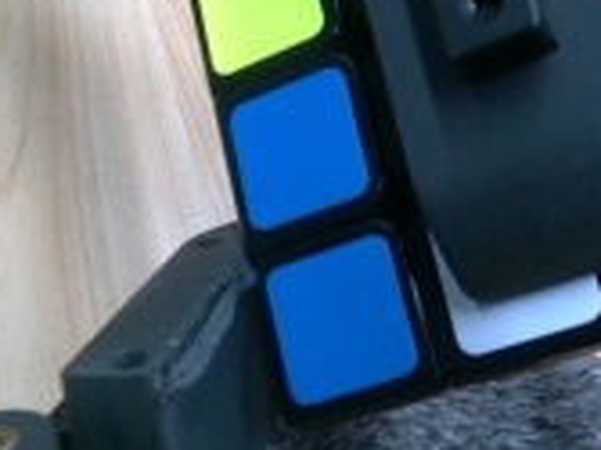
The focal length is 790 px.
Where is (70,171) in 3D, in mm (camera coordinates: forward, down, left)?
(220, -14, 57)

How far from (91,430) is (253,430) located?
0.066 feet

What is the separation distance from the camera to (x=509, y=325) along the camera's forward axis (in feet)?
0.202

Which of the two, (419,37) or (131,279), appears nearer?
(419,37)

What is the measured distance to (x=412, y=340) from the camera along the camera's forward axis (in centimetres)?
6.6

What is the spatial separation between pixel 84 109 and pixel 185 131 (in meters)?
0.027

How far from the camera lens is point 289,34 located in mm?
74

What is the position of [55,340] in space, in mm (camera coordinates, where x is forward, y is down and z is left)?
(191, 25, 52)

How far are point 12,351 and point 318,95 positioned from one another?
13.5 cm

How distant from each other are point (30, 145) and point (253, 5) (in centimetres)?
15.8

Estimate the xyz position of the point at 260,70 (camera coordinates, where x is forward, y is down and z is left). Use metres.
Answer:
(0.076, -0.014, 0.003)

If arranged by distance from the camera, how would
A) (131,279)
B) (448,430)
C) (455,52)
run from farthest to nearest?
(131,279) > (448,430) > (455,52)

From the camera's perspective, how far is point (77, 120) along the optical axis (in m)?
0.231

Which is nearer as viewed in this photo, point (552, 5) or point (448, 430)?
point (552, 5)

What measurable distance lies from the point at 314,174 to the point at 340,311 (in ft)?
0.041

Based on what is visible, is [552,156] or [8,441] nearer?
[552,156]

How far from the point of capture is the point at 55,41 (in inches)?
9.71

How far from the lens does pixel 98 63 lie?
0.812 ft

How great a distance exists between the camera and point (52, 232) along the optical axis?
0.207m

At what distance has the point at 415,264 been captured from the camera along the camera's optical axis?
6.7 cm

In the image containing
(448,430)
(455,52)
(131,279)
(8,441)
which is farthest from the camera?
(131,279)

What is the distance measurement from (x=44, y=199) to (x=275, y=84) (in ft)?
0.492

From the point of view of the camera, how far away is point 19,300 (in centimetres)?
19.4
